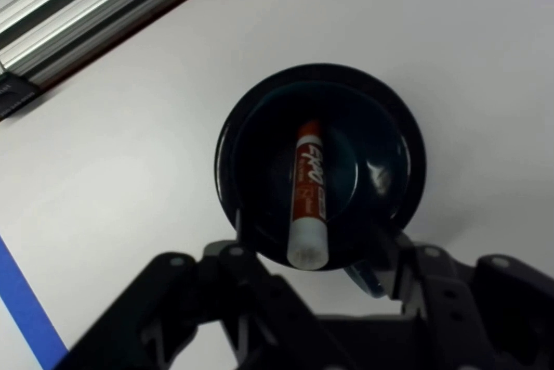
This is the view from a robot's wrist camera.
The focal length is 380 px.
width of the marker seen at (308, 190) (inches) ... 0.7
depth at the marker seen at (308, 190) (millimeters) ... 195
